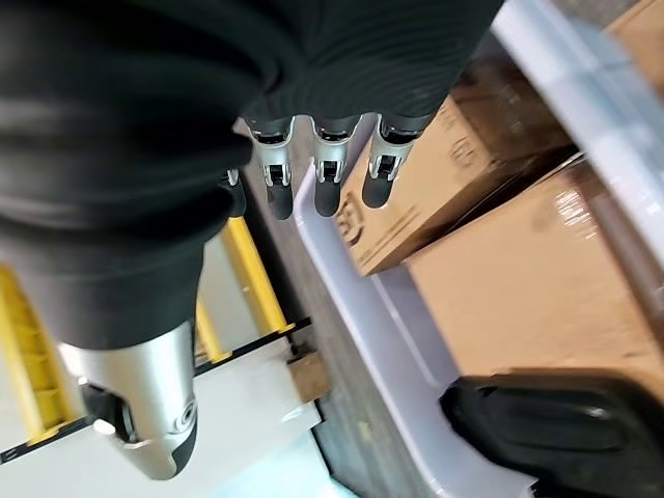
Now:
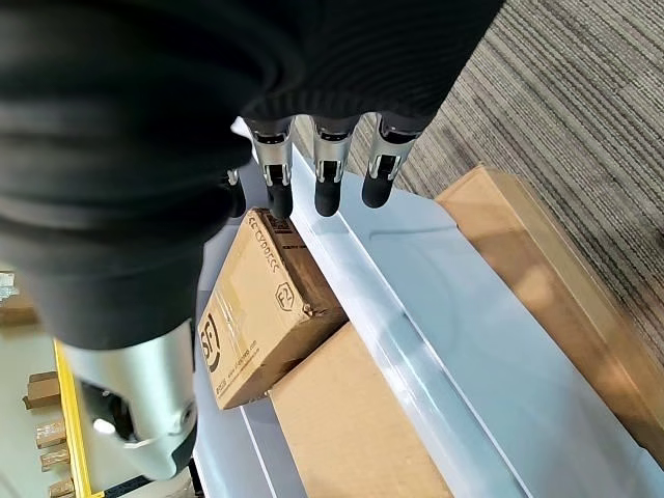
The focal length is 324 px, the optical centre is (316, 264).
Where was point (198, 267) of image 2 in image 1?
on the gripper
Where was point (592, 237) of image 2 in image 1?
out of view
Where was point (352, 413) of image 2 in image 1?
[520, 258]
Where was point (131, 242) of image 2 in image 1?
on the gripper
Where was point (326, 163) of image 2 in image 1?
on the gripper
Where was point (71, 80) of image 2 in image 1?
on the gripper
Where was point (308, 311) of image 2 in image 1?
[493, 163]
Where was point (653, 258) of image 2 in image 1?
out of view
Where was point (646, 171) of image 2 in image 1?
out of view
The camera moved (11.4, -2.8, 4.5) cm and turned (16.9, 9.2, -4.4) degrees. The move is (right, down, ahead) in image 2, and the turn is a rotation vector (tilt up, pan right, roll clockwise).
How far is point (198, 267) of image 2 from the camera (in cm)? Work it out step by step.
Same point in image 1: it moves with the camera, so can't triangulate
Estimated depth ≈ 6.6 cm
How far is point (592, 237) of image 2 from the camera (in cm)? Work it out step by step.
Same point in image 1: out of view, so can't triangulate
Estimated depth ≈ 46.9 cm
